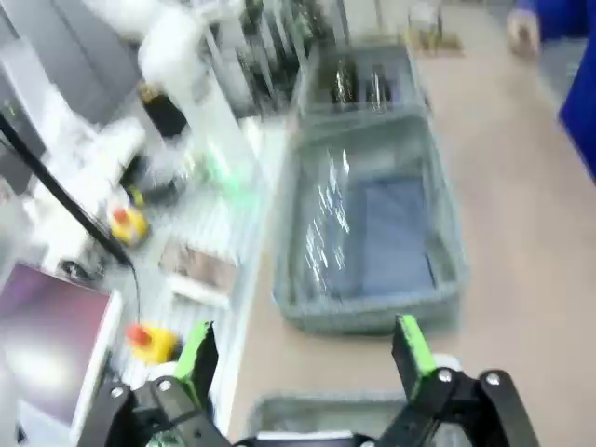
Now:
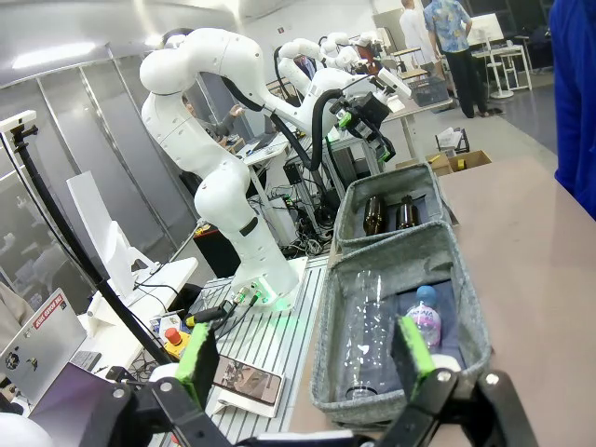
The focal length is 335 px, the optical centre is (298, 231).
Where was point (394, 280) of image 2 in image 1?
[362, 169]
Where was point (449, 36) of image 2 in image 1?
out of view
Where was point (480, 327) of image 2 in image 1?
[458, 242]
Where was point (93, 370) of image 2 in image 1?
[42, 264]
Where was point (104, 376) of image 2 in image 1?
[54, 271]
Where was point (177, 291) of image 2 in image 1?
[125, 167]
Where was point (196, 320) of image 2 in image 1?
[144, 198]
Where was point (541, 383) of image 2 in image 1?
[509, 309]
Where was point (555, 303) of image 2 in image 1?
[530, 226]
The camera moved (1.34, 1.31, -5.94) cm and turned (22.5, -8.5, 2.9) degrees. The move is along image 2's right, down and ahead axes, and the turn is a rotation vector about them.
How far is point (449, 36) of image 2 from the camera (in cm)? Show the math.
Match in image 1: out of view, so can't triangulate
Depth: about 337.4 cm
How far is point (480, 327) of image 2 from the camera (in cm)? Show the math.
Match in image 1: (458, 242)
Lens distortion: too large to triangulate
Depth: about 31.9 cm
